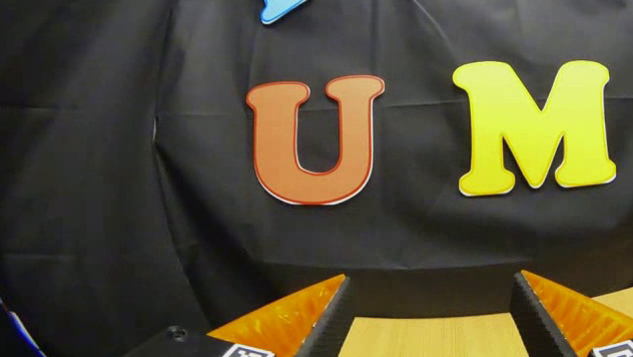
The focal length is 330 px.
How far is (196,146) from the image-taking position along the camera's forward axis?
0.714 meters

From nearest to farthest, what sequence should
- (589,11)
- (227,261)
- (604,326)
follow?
1. (604,326)
2. (589,11)
3. (227,261)

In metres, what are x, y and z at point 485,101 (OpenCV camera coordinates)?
(0.289, -0.153, 0.486)

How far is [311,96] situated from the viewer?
609 mm

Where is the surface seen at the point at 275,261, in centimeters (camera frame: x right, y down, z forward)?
(-9.8, 19.9, 67.6)

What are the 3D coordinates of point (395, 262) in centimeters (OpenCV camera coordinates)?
(14.2, 18.6, 59.1)

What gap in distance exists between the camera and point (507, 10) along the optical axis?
1.479 ft

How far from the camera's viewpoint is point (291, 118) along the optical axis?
0.623 m

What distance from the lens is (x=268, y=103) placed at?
63.6cm

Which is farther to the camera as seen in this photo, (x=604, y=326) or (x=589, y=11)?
(x=589, y=11)

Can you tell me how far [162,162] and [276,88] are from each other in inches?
14.72

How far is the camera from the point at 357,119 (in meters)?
0.579

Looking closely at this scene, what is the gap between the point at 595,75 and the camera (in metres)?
0.393

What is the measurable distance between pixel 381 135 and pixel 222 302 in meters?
0.613

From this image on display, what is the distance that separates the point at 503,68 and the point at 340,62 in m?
0.311

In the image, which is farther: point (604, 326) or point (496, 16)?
point (496, 16)

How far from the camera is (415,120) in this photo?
0.543m

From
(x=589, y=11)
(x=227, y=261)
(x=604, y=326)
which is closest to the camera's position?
(x=604, y=326)

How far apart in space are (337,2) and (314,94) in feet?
0.742

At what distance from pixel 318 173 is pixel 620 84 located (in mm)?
625

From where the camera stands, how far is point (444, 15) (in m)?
0.495

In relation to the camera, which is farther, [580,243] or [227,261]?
[227,261]

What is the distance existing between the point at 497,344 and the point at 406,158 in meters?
0.419
